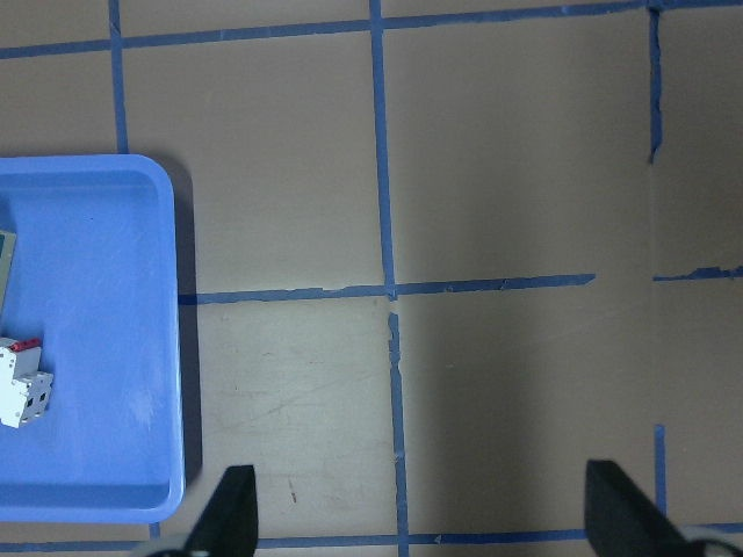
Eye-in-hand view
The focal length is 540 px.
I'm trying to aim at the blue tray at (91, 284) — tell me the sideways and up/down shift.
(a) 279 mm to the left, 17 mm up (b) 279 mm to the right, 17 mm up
a
